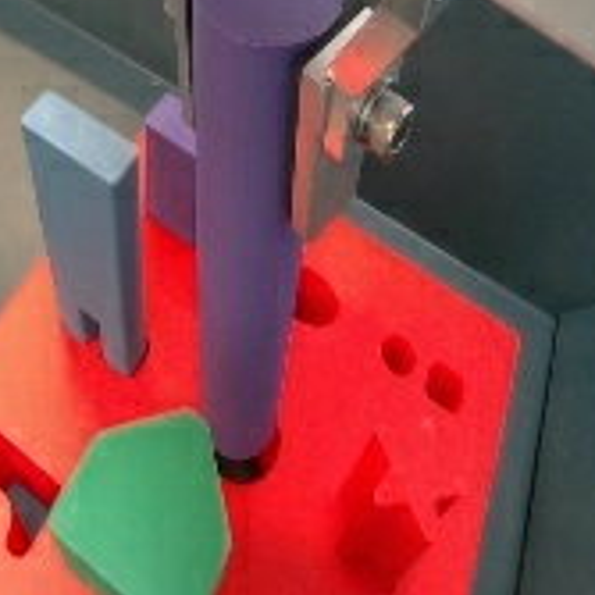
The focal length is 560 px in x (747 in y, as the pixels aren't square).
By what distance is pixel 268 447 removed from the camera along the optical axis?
10.57 inches

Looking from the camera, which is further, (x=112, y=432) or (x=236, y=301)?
(x=236, y=301)

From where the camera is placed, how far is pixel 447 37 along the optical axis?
330mm

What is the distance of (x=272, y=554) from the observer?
0.236 metres

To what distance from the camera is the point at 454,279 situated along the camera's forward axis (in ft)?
1.261

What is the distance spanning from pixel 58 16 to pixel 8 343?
0.269 meters

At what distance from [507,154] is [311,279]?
140 millimetres

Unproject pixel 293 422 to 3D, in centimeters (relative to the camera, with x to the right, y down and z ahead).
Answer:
(-0.2, 4.3, 26.3)

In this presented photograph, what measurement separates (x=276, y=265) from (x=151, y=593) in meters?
0.072

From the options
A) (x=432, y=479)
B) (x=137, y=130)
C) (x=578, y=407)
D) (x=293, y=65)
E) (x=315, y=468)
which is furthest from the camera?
(x=137, y=130)

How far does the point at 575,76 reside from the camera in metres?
0.313

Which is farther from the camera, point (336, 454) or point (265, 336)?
point (336, 454)

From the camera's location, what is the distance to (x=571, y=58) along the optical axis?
30.9 cm

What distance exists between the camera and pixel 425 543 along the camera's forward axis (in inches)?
7.90

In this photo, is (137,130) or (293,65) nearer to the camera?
(293,65)

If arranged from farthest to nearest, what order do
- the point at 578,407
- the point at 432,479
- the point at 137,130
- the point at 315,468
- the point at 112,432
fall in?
the point at 137,130 → the point at 578,407 → the point at 315,468 → the point at 432,479 → the point at 112,432

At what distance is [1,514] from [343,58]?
0.646 feet

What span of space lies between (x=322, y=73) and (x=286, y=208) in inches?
1.57

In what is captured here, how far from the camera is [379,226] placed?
0.393 meters

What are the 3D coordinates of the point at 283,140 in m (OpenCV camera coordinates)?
(-0.004, -0.028, 0.130)

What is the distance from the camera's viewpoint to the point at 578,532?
11.67 inches

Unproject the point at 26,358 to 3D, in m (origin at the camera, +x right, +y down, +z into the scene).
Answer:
(-0.126, 0.021, 0.248)

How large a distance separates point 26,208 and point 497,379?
11.38 inches
